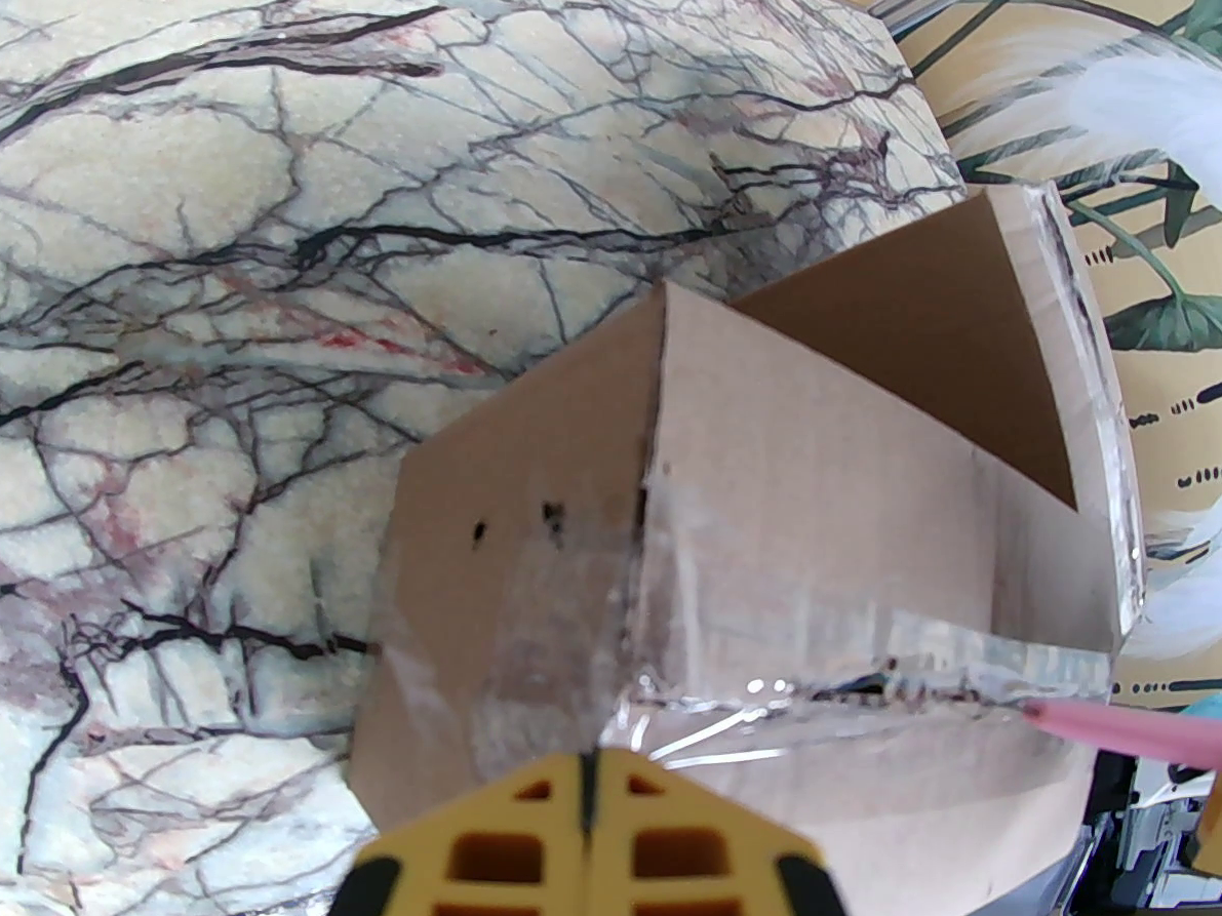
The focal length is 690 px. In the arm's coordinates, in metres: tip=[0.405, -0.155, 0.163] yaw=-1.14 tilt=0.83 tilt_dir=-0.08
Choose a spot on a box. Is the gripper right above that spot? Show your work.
Box: at (715, 516)
Going straight down, the gripper lands at: (339, 655)
Gap right in the picture ≈ 0.025 m
Gap up in the picture ≈ 0.035 m
Picture right, in the arm's axes = (cos(yaw), sin(yaw)) = (cos(-1.14), sin(-1.14)) = (0.418, -0.909)
Picture up, in the arm's axes = (-sin(yaw), cos(yaw)) = (0.909, 0.418)
Move = gap right × picture right + gap up × picture up = 0.025 × (0.418, -0.909) + 0.035 × (0.909, 0.418) = (0.042, -0.008) m
Goal = tip + move = (0.405, -0.155) + (0.042, -0.008) = (0.447, -0.163) m
Distance to move = √(0.042² + (-0.008)²) = 0.043 m
Lined up (within 0.02 m)? 0.043 ≥ 0.02, so no
